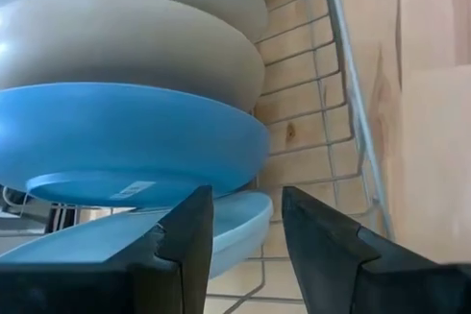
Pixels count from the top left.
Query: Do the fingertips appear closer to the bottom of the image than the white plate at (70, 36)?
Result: yes
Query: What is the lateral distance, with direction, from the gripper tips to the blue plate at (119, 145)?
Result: 0.06 m left
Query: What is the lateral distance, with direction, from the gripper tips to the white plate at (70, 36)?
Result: 0.08 m left
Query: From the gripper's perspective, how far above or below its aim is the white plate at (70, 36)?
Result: 0.05 m up
